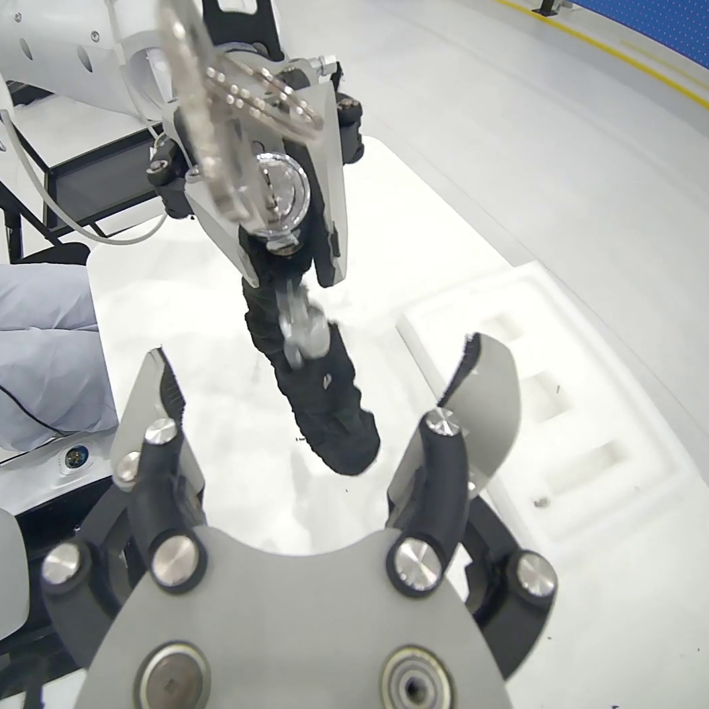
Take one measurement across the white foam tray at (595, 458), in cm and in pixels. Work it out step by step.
True size ≈ 30.7 cm
Opposite edges: (463, 286), (621, 527)
Apparent size = √((621 − 463)² + (527 − 286)²) = 288 px
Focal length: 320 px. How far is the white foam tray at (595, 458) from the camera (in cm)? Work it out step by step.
Depth = focal length × true size / apparent size = 320 × 30.7 / 288 = 34.1 cm
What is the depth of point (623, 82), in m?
1.688
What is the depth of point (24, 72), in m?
0.225
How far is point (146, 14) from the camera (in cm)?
19.2
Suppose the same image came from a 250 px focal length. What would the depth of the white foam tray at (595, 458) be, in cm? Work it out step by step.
Depth = focal length × true size / apparent size = 250 × 30.7 / 288 = 26.6 cm
